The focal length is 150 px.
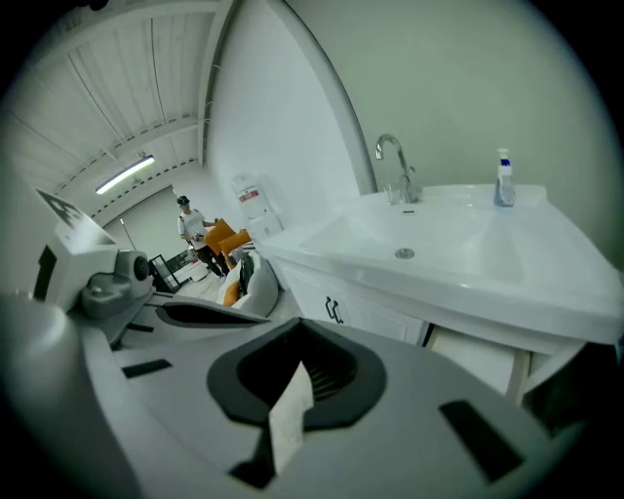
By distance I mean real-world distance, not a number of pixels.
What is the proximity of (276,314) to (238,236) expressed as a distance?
126.7 cm

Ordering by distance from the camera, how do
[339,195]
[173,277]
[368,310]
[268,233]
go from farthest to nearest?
1. [173,277]
2. [268,233]
3. [339,195]
4. [368,310]

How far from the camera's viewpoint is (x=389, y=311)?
290mm

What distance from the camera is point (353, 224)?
659 mm

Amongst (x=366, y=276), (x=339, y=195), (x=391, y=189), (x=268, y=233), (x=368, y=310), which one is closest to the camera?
(x=366, y=276)

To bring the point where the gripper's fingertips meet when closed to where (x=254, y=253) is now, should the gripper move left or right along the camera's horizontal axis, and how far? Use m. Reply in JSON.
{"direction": "left", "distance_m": 0.526}

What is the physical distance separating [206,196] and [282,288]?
3713 mm

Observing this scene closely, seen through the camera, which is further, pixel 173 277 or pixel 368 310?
pixel 173 277

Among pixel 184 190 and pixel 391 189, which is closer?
pixel 391 189

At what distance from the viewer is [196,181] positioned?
3.291m

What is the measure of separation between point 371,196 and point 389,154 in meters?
0.246

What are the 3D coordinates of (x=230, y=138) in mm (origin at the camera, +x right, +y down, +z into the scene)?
(-905, -1343, 1416)

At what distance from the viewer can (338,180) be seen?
0.742 m

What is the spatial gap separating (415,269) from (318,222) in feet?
1.735

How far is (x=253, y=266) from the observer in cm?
139.8

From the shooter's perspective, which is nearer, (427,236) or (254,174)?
(427,236)

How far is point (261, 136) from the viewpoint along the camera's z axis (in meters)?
1.007

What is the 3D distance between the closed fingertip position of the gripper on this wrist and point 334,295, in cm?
36.8

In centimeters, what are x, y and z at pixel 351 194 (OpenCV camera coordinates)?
(24.3, -29.2, 73.1)

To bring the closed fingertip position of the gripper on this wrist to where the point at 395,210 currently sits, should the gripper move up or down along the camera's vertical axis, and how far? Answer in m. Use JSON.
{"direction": "up", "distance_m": 0.204}

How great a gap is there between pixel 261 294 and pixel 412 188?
1319 mm

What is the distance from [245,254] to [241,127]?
1.327 metres

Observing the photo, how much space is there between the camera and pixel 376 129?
56.3 cm

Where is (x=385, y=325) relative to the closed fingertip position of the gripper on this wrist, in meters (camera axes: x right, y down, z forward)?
(0.210, 0.139, 0.216)

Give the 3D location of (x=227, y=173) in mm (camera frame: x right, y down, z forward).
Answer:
(-1256, -1225, 2062)

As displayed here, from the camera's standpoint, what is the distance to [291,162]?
933 millimetres

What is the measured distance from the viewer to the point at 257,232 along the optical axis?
4.509 feet
